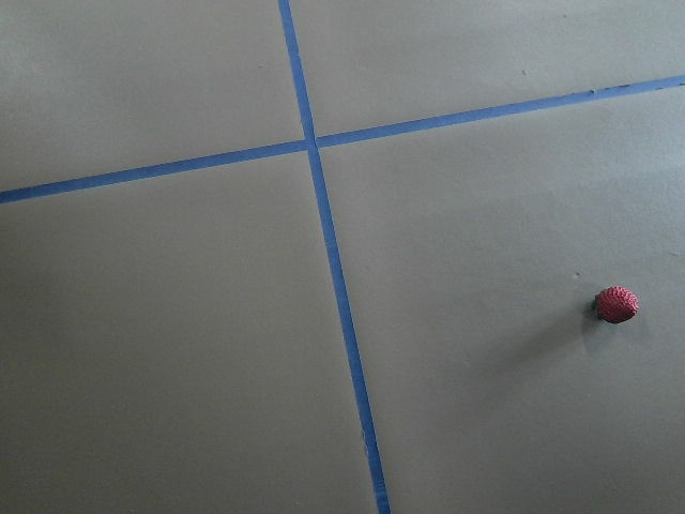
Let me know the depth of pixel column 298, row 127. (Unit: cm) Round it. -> 44 cm
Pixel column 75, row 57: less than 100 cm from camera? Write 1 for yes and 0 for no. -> 1
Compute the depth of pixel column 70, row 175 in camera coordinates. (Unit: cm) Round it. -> 43 cm
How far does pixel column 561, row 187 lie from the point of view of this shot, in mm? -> 445 mm
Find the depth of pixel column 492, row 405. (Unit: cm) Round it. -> 42 cm
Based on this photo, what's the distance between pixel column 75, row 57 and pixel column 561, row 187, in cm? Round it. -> 45 cm
